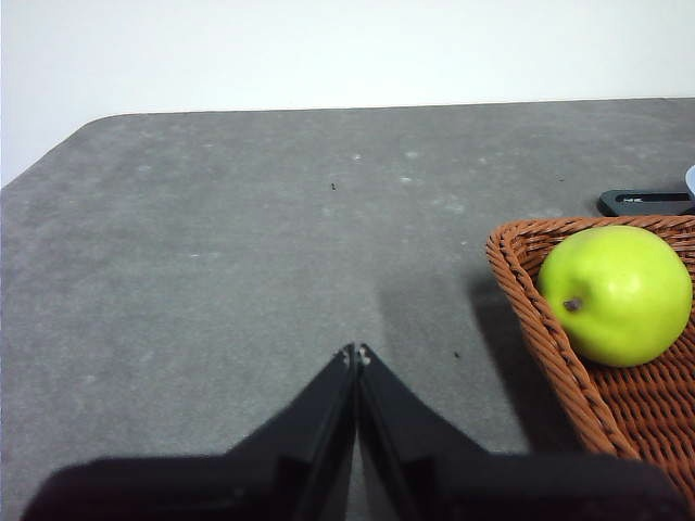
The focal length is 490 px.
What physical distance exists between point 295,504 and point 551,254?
232 millimetres

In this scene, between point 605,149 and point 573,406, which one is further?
point 605,149

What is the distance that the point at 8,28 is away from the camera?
0.650 m

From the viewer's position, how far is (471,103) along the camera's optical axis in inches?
29.69

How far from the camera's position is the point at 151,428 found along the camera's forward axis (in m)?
0.256

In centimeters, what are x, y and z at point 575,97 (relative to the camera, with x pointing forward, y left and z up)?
(76.5, -33.8, 25.4)

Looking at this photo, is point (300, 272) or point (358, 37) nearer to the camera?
point (300, 272)

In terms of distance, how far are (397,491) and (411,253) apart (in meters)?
0.324

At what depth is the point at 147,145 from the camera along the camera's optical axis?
24.09 inches

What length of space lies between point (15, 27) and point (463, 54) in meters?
0.611

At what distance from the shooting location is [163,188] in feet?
1.661

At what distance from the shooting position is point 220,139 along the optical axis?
0.631m

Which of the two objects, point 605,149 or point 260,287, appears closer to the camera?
point 260,287

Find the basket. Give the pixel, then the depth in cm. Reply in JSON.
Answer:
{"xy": [543, 325], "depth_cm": 22.2}

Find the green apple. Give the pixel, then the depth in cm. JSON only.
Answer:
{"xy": [615, 294], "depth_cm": 22.9}

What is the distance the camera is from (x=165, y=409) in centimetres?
26.6

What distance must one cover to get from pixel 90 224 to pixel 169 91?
342 millimetres

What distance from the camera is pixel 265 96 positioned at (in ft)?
2.382

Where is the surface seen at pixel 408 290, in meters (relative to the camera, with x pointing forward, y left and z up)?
(0.353, -0.038, -0.021)
